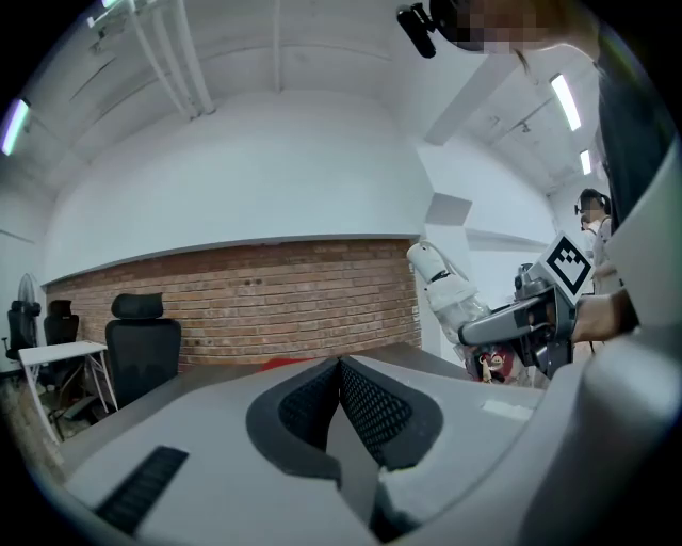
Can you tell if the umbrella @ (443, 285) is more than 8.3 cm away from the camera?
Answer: Yes.
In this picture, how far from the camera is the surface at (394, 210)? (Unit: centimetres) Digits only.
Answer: 103.9
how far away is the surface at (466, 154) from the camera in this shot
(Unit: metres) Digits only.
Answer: 1.173
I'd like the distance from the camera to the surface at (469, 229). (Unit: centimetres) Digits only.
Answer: 112.3
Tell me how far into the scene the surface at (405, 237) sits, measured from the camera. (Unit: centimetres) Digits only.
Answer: 108.6
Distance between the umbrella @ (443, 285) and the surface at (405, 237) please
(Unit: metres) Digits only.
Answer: 0.987
